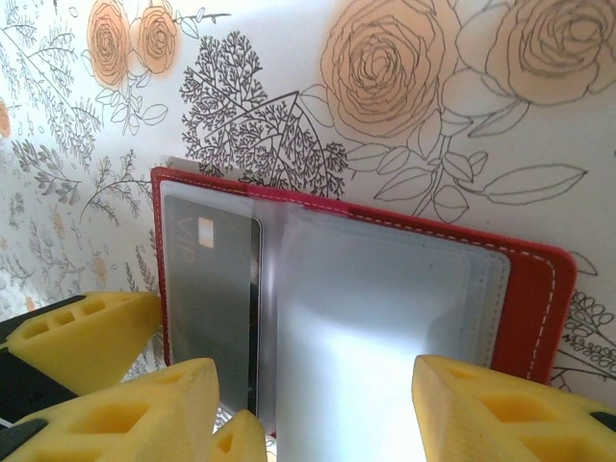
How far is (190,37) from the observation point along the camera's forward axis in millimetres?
144

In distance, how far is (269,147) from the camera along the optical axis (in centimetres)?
13.1

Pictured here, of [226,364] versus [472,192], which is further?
[226,364]

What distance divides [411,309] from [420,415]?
26mm

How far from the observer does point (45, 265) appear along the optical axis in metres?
0.292

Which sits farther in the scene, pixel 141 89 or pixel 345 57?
pixel 141 89

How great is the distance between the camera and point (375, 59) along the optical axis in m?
0.102

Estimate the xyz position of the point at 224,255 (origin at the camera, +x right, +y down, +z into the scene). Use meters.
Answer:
(-0.032, 0.009, 0.139)

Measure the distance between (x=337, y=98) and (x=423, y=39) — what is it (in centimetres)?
2.8

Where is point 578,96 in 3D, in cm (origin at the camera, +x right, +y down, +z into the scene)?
(5.6, -2.8, 7.7)

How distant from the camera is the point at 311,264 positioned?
118 millimetres

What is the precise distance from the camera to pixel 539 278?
85mm

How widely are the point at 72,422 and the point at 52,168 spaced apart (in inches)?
9.36

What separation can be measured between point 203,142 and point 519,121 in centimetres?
11.3

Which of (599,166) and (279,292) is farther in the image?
(279,292)

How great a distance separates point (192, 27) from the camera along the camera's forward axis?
0.142 meters

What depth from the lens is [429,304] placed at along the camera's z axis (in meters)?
0.099

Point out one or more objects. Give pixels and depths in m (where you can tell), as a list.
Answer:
- holder (534, 298): 0.086 m
- clear sleeves (385, 318)
